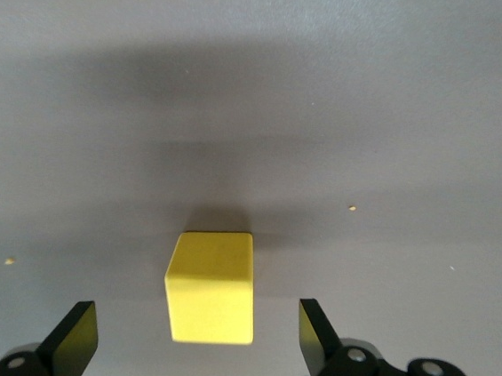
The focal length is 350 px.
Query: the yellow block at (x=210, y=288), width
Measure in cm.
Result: The width of the yellow block at (x=210, y=288) is 4.9 cm.
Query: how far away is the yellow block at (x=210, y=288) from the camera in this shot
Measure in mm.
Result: In this image, the depth of the yellow block at (x=210, y=288) is roughly 188 mm.
